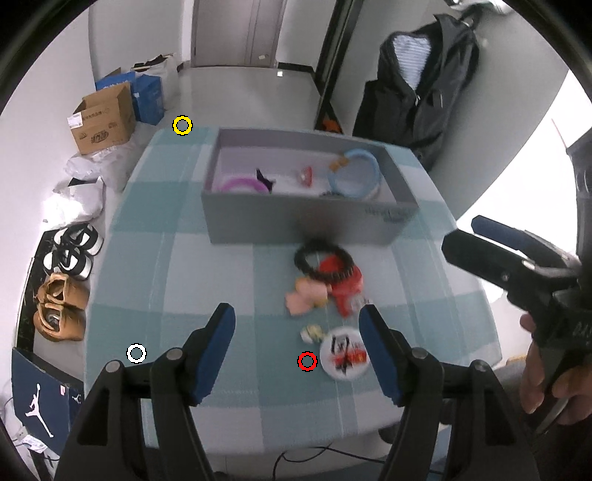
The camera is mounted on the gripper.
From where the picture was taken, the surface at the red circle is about 0.157 metres away.
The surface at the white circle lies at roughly 0.131 metres from the camera.
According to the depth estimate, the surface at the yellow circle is 0.960 metres from the camera.
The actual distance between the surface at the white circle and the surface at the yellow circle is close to 1.216 metres.
